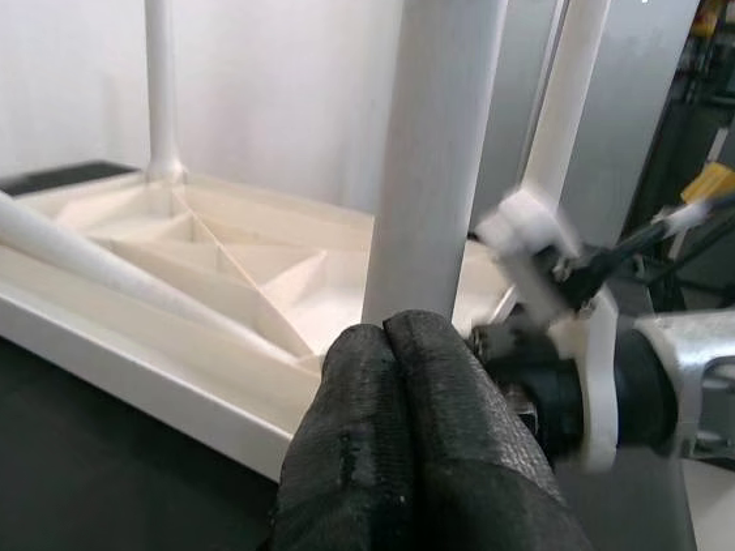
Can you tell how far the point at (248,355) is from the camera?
279 mm
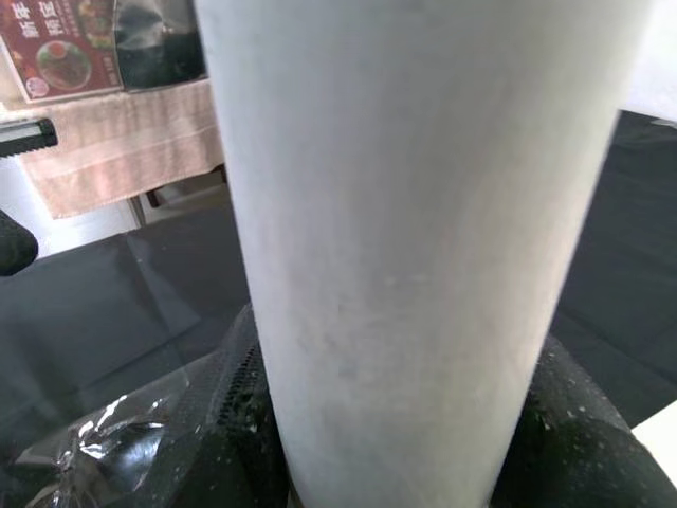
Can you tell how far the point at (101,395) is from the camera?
243 mm
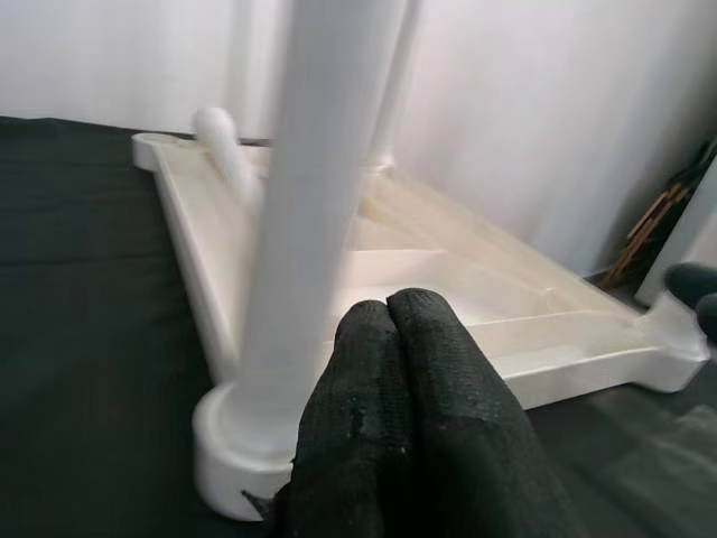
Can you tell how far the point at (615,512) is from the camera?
265 mm
